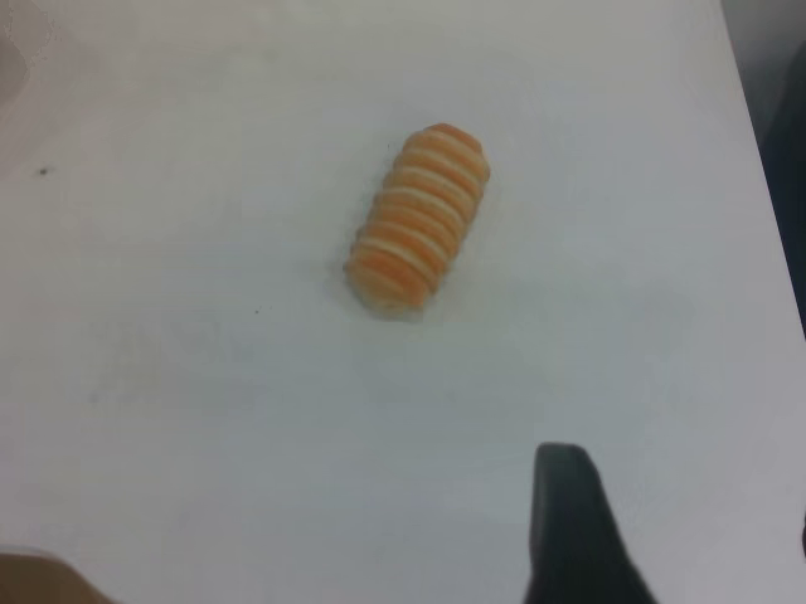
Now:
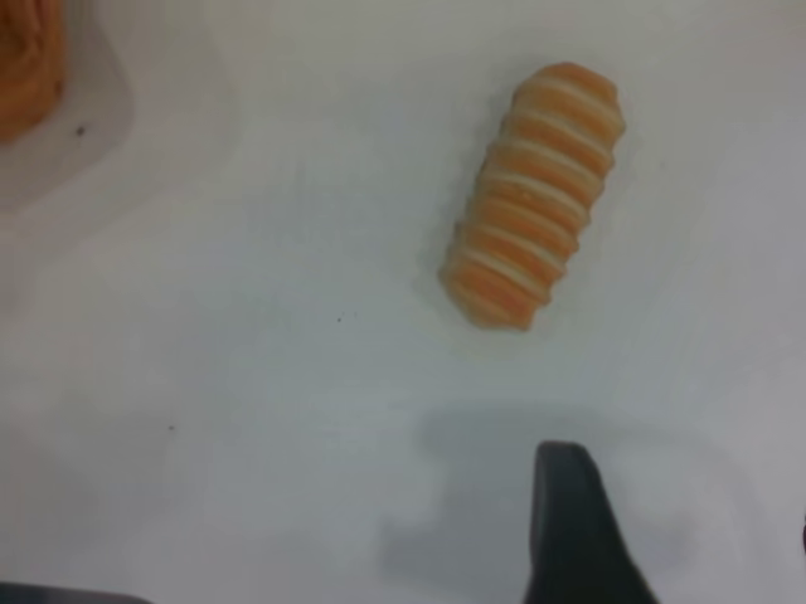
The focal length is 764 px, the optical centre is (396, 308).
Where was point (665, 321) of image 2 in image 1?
[535, 320]
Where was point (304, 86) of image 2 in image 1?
[236, 143]
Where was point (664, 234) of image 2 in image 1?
[529, 257]
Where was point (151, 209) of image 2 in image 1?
[96, 222]
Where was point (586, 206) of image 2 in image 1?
[464, 220]
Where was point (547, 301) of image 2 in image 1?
[435, 289]
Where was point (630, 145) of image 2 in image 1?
[498, 194]
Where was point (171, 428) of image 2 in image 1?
[92, 395]
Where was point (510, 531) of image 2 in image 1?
[408, 488]
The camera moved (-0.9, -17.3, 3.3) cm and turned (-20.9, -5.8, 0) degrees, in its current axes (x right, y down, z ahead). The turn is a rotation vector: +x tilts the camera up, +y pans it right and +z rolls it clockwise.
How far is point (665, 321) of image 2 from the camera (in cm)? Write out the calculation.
Match in image 1: (535, 320)
Lens distortion: small
With the camera's turn undone = (535, 320) rotated by (20.9, 5.8, 0) degrees = (629, 26)
Shift in y = 26 - 321 = -295 px
Pixels from centre = 26 - 308 = -282 px
Depth = (focal length * move down - pixels from centre * move ahead) / shift = (764 * (-17.3) - (-282) * 3.3) / (-295) = (-13217.2 - (-930.6)) / (-295) = -12286.6 / (-295) = 41.6 cm
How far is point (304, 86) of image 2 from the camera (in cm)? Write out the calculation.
Match in image 1: (236, 143)
Lens distortion: small
With the camera's turn undone = (236, 143) rotated by (20.9, 5.8, 0) degrees = (297, -184)
Shift in y = -184 - 86 = -270 px
Pixels from centre = -184 - 308 = -492 px
Depth = (focal length * move down - pixels from centre * move ahead) / shift = (764 * (-17.3) - (-492) * 3.3) / (-270) = (-13217.2 - (-1623.6)) / (-270) = -11593.6 / (-270) = 42.9 cm
